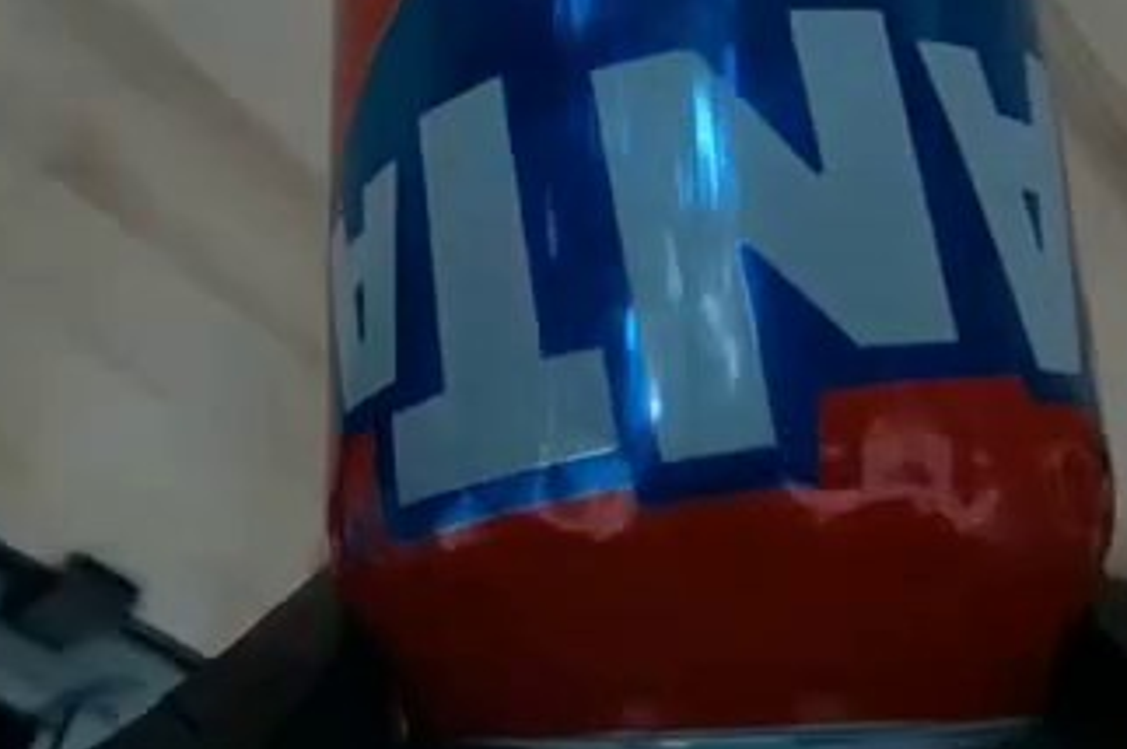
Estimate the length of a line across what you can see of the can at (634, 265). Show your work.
True size ≈ 5.6 cm
Endpoints: (330, 265), (1072, 265)
Size in the image = 1072 - 330 = 742 px
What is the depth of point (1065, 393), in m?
0.080
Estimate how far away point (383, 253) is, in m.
0.085
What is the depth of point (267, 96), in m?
0.237
